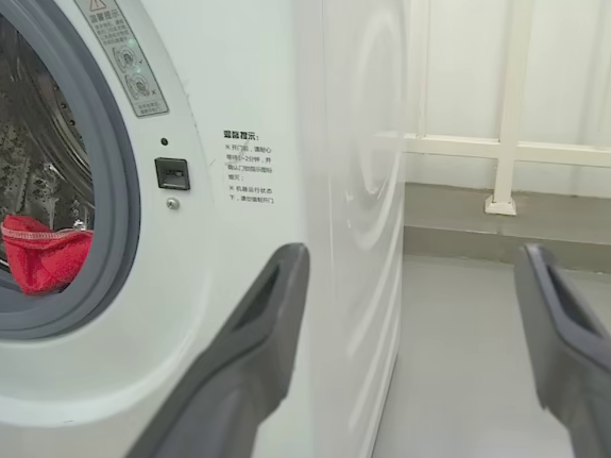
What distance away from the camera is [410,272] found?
3.457 ft

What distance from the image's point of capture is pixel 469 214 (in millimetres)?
1132

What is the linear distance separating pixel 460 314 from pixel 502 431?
25.1 cm

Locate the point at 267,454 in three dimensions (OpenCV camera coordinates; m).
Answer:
(-0.028, 0.176, 0.437)

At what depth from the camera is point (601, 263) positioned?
1024 millimetres

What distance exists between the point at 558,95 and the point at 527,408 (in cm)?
67.4

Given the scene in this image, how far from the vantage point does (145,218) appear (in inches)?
15.52

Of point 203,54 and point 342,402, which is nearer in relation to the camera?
point 203,54

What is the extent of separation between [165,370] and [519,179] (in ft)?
3.31

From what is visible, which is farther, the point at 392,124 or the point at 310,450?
the point at 392,124

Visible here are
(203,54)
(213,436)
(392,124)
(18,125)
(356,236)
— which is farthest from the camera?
(18,125)

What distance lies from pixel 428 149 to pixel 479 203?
189 mm

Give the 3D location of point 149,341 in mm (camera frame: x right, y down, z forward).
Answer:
(-121, 88, 447)

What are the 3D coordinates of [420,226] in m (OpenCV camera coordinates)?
(0.245, -0.003, 1.092)

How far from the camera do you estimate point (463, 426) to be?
2.411 feet

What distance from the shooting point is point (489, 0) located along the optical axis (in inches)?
38.94

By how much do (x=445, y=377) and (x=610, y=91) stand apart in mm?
702

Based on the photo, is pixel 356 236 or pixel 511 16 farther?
pixel 511 16

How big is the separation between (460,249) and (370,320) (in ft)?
1.87

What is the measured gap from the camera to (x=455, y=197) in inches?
47.99

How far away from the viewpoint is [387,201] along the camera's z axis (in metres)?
0.60

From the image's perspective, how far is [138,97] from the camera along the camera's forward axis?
13.77 inches

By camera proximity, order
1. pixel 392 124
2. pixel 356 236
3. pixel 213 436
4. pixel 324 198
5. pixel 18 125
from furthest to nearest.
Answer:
pixel 18 125 → pixel 392 124 → pixel 356 236 → pixel 324 198 → pixel 213 436
